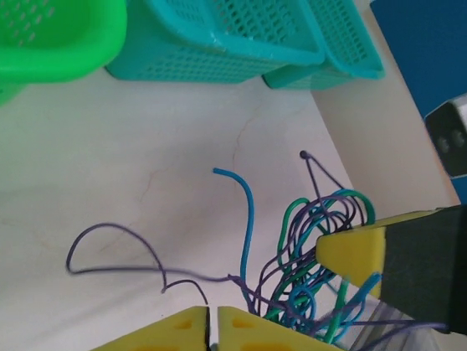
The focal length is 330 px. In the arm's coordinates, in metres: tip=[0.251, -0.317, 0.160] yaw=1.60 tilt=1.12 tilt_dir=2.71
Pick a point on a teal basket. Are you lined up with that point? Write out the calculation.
Teal basket: pixel (207, 41)
Spot straight below the gripper: (44, 350)
Error right in the image ≈ 0.028 m
Error up in the image ≈ 0.181 m
Image right, in the arm's axes = (cos(yaw), sin(yaw)) = (cos(1.60), sin(1.60)) = (-0.029, 1.000)
Image up, in the arm's axes = (-sin(yaw), cos(yaw)) = (-1.000, -0.029)
Move = error right · image right + error up · image up = 0.028 · (-0.029, 1.000) + 0.181 · (-1.000, -0.029) = (-0.182, 0.023) m
New position = tip + move = (0.251, -0.317) + (-0.182, 0.023) = (0.069, -0.294) m
Distance to move = √((-0.182)² + 0.023²) = 0.183 m
Lined up (within 0.02 m)? 0.183 ≥ 0.02, so no
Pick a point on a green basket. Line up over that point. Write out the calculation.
Green basket: pixel (57, 29)
Spot straight below the gripper: (44, 350)
Error right in the image ≈ -0.051 m (measured parallel to the ground, though from here the point appears right of the landing spot)
Error up in the image ≈ 0.167 m
Image right, in the arm's axes = (cos(yaw), sin(yaw)) = (cos(1.60), sin(1.60)) = (-0.029, 1.000)
Image up, in the arm's axes = (-sin(yaw), cos(yaw)) = (-1.000, -0.029)
Move = error right · image right + error up · image up = -0.051 · (-0.029, 1.000) + 0.167 · (-1.000, -0.029) = (-0.166, -0.056) m
New position = tip + move = (0.251, -0.317) + (-0.166, -0.056) = (0.085, -0.373) m
Distance to move = √((-0.166)² + (-0.056)²) = 0.175 m
Lined up before the move (within 0.02 m)? 0.175 ≥ 0.02, so no
